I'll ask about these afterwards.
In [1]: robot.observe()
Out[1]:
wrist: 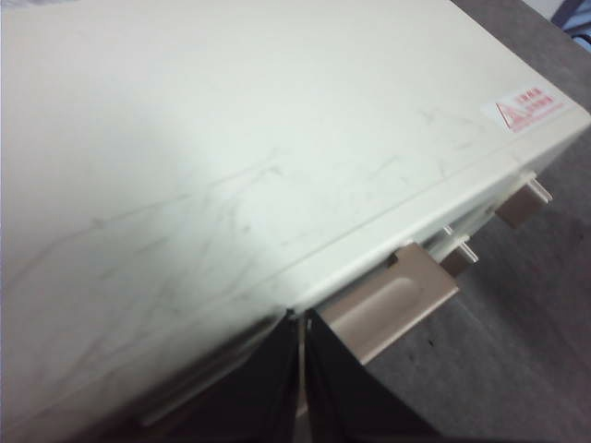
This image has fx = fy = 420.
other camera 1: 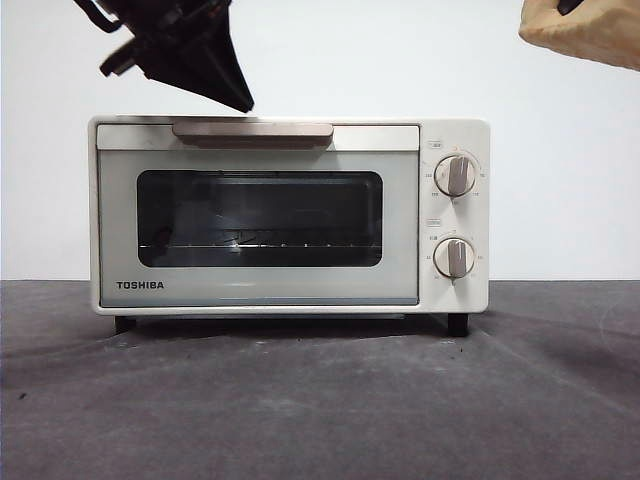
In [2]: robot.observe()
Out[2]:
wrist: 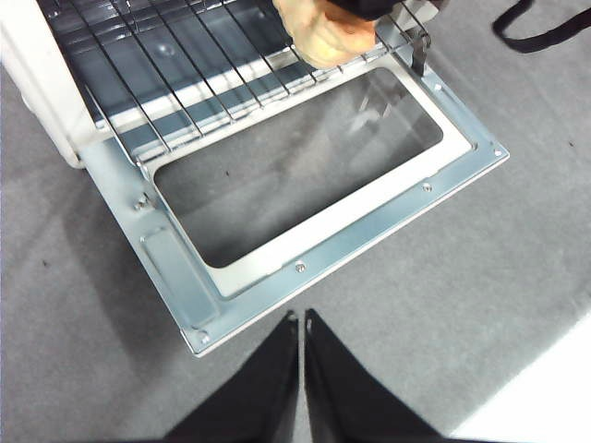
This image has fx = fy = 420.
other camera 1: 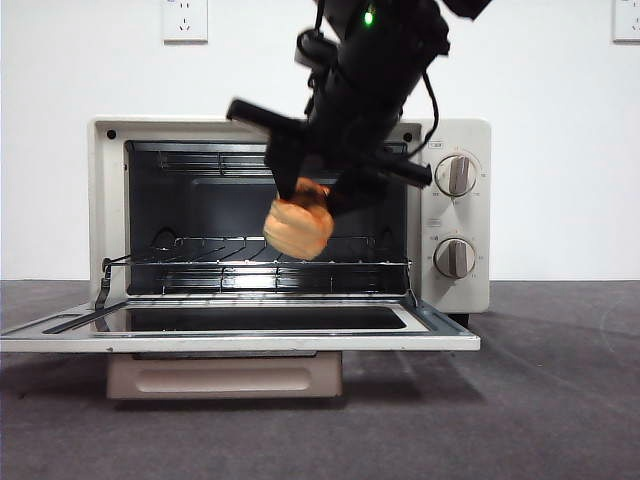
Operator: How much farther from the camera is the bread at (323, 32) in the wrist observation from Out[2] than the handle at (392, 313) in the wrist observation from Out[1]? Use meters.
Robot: 0.135 m.
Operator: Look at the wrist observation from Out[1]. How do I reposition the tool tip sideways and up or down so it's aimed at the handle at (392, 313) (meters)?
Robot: Right: 0.033 m, down: 0.013 m.
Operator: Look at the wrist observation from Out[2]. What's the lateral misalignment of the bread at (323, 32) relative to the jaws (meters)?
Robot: Right: 0.014 m.
